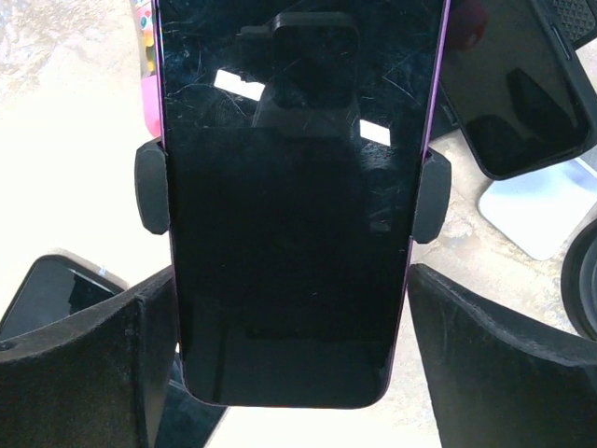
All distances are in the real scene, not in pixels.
### How far would I have to move to get from the spot at pixel 441,303 to the spot at pixel 329,104 in a straight line?
The distance of the spot at pixel 441,303 from the spot at pixel 329,104 is about 0.064 m.

### Is distance camera to the spot at pixel 436,372 smaller than 0.08 m?
No.

### Camera distance of the spot at pixel 329,104?
The spot at pixel 329,104 sits 0.102 m from the camera.

### Find the depth of the spot at pixel 353,78.
The z-distance from the camera to the spot at pixel 353,78 is 0.100 m.

### depth of the spot at pixel 441,303
The spot at pixel 441,303 has a depth from the camera of 0.115 m.

### What depth does the camera see the spot at pixel 318,171 at?
The range from the camera to the spot at pixel 318,171 is 0.108 m.

